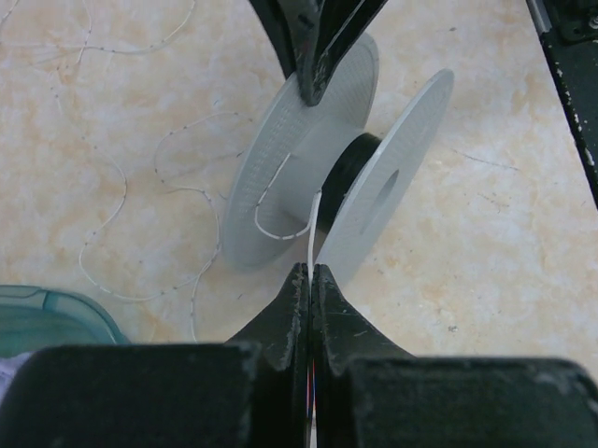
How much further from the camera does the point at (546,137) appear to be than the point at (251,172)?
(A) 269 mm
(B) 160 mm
B
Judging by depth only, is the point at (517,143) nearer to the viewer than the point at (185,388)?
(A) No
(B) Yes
A
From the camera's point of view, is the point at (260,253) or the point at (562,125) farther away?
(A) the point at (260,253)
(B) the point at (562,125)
B
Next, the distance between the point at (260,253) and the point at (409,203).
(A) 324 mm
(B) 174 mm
B
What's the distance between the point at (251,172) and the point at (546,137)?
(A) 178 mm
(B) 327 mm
B
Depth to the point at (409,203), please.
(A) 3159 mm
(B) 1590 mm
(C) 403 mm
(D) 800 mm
C
